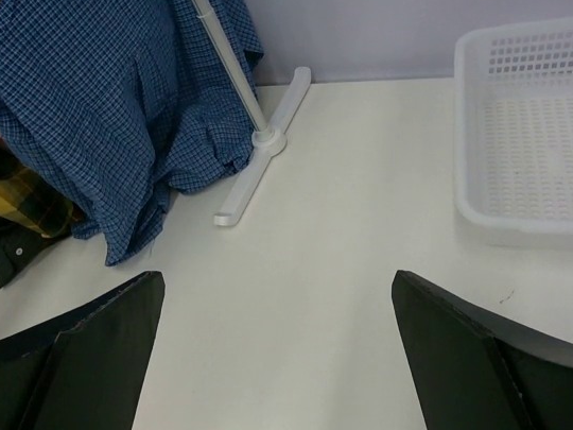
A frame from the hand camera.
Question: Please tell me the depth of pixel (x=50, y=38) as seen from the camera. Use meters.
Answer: 0.468

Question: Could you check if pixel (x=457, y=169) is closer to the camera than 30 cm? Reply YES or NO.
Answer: NO

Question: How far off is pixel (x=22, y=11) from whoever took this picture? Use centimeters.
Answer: 44.0

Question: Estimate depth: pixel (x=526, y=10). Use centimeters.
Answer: 63.0

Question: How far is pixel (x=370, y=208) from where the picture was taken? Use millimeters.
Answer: 610

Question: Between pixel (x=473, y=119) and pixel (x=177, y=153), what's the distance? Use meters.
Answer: 0.466

